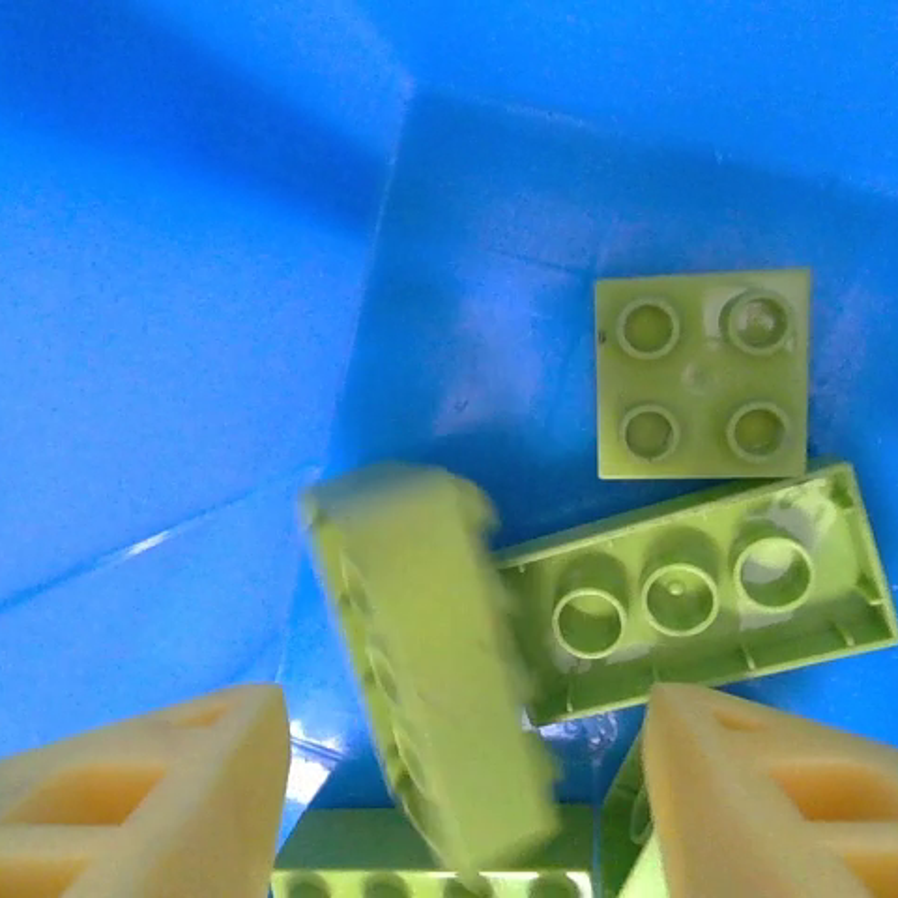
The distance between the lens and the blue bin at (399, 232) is 134mm.
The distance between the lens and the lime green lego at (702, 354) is 111mm.
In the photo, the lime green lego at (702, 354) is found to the right of the gripper.
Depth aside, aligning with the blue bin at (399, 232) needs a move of 13mm left and 50mm up.
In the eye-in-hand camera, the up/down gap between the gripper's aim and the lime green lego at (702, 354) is 37mm up.
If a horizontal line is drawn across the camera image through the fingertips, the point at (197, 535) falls above it.
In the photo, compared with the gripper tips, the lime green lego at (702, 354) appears higher.
